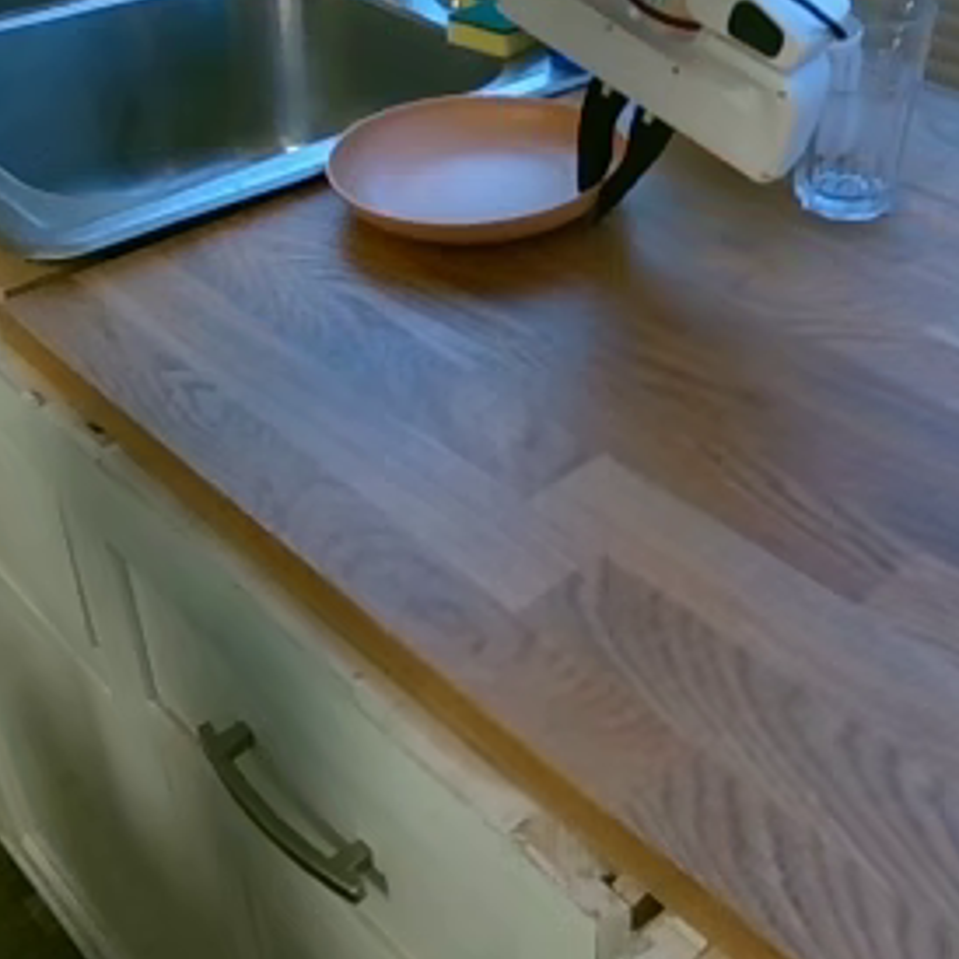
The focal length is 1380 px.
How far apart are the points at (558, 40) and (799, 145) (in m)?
0.152
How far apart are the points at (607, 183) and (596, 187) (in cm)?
1.0
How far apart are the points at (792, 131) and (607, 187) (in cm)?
14.4
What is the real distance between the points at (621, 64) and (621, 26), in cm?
2.2
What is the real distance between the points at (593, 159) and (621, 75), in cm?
6.8
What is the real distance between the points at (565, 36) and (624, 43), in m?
0.039
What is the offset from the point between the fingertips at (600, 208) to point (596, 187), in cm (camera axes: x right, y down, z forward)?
-0.2, -1.1, -2.1
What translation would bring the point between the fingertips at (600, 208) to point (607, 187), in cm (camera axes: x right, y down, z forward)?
0.4, -1.0, -2.7
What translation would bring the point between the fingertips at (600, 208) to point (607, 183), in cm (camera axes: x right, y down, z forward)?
0.4, -1.2, -2.8
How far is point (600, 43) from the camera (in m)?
0.759
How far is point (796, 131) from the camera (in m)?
0.713
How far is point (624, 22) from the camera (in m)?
0.746
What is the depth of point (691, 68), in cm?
73.5
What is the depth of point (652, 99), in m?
0.758
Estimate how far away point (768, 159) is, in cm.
73.6
